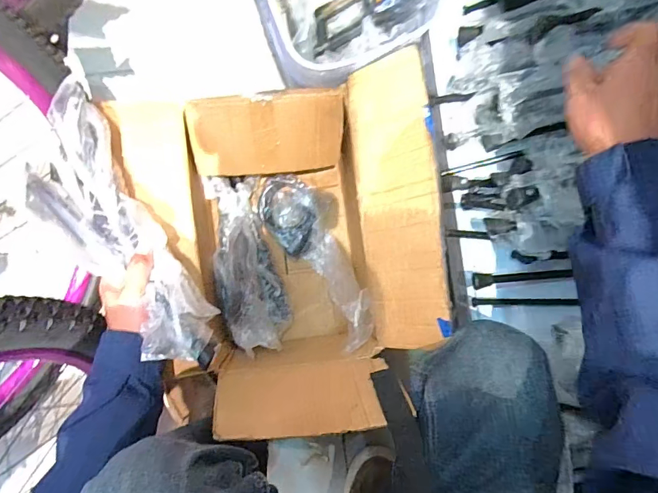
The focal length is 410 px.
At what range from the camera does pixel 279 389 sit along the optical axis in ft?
1.793

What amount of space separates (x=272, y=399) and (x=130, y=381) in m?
0.177

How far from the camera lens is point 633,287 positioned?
36.6cm

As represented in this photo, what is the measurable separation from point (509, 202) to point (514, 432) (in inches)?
10.79

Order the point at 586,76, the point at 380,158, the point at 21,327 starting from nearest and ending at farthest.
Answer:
the point at 21,327
the point at 586,76
the point at 380,158

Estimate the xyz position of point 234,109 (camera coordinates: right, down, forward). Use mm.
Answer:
(-140, -199, 594)

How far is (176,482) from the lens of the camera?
0.279 meters

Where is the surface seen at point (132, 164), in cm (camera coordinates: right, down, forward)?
(-27.3, -11.4, 54.7)

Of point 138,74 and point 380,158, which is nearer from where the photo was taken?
point 380,158

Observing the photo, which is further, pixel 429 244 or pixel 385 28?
pixel 385 28

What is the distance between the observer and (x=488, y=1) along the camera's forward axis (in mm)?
604

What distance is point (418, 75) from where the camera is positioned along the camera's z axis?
537 mm

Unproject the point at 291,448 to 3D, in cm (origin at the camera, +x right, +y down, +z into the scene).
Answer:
(-7.1, 36.5, 74.2)

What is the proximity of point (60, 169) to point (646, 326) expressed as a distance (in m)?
0.628

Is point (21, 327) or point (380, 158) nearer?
point (21, 327)

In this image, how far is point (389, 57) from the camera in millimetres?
542

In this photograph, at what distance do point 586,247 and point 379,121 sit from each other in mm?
288

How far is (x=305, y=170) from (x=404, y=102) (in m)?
0.202

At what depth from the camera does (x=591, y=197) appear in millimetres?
414

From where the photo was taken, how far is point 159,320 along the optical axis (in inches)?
17.96

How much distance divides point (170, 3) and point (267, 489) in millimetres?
804

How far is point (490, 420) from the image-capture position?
450 millimetres

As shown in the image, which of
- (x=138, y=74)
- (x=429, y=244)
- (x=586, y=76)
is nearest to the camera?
(x=586, y=76)
